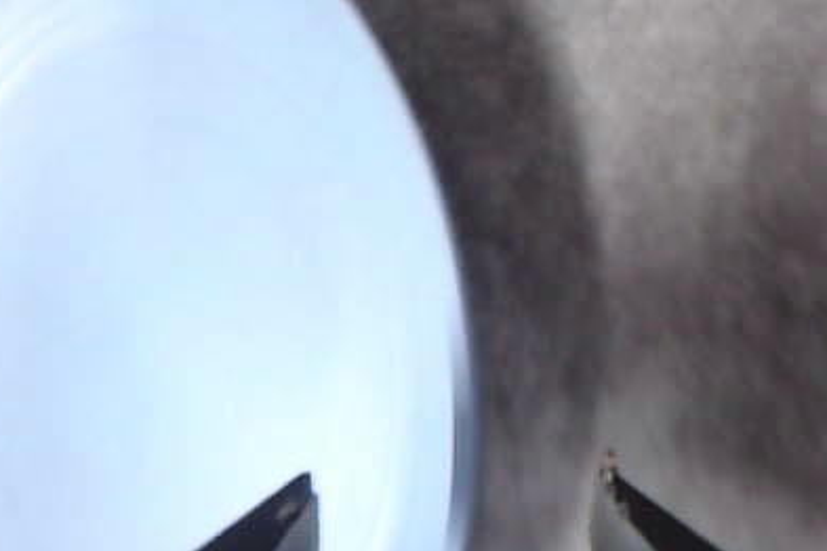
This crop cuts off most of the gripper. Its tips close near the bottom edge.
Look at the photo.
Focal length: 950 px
### 20 cm forward along the gripper axis — would that still leave it short of the plate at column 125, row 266?
No.

### In the wrist view, how should the gripper be shifted to sit in line with the plate? Give it in cm. Just the number. Positive means right and up.
[-7.3, +0.7]

